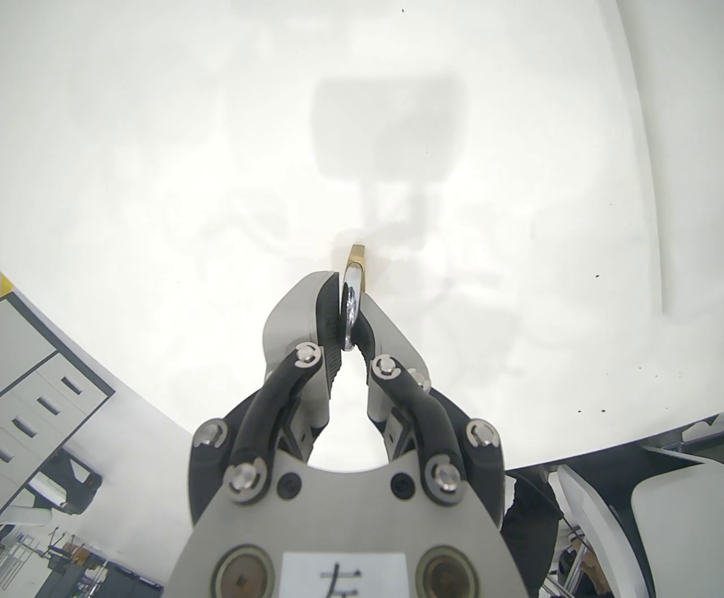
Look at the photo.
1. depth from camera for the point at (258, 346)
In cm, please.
The camera is 21.4 centimetres from the point at (258, 346).
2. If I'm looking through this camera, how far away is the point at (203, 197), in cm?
Roughly 15.1 centimetres.
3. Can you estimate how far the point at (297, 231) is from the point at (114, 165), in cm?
11.0 centimetres
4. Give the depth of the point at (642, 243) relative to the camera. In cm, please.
Its depth is about 13.8 centimetres.
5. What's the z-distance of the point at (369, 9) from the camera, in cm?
10.1 centimetres.
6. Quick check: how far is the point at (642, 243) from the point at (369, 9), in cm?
18.0 centimetres
